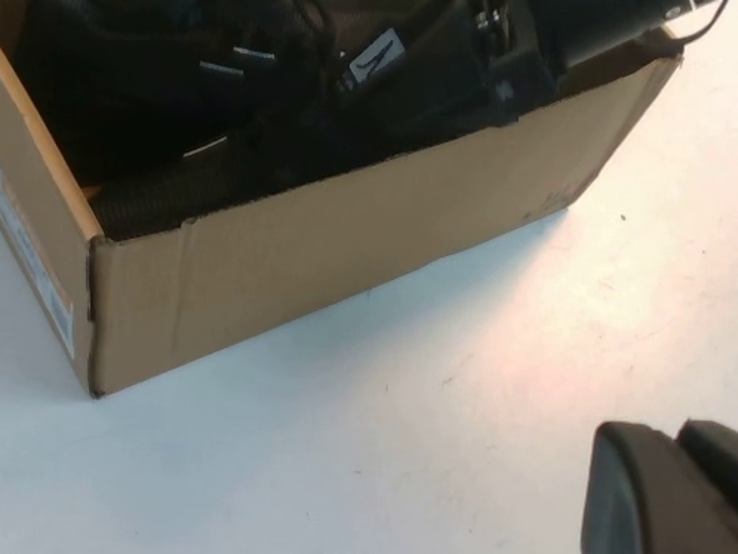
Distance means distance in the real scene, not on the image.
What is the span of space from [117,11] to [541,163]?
0.228 meters

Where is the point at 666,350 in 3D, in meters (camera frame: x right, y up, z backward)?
(0.166, -0.041, -0.515)

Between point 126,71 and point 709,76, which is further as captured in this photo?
point 709,76

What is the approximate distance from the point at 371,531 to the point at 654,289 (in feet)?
0.774

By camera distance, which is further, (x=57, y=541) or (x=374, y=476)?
(x=374, y=476)

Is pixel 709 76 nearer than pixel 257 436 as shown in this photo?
No

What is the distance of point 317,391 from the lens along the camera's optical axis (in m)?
0.448

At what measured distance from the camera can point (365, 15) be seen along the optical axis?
0.540 metres

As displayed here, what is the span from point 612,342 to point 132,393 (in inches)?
10.37

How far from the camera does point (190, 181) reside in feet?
1.446

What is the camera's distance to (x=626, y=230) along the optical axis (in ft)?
1.846

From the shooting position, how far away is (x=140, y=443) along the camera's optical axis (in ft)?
1.347

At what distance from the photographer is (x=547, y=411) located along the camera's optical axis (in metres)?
0.473

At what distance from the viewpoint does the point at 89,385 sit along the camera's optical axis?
0.404 m

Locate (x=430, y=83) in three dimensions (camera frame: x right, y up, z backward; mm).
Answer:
(26, 82, -389)

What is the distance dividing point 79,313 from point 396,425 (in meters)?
0.168

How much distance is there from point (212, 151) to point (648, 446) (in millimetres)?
386

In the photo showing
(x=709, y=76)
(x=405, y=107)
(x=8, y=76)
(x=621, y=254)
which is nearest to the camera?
(x=8, y=76)

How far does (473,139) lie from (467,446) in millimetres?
153

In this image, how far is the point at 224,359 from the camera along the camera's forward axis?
44.6 centimetres

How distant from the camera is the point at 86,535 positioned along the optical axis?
381 millimetres

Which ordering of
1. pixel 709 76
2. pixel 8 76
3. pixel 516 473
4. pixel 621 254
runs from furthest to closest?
pixel 709 76, pixel 621 254, pixel 516 473, pixel 8 76

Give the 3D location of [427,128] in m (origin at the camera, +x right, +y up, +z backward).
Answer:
(0.026, 0.066, -0.400)
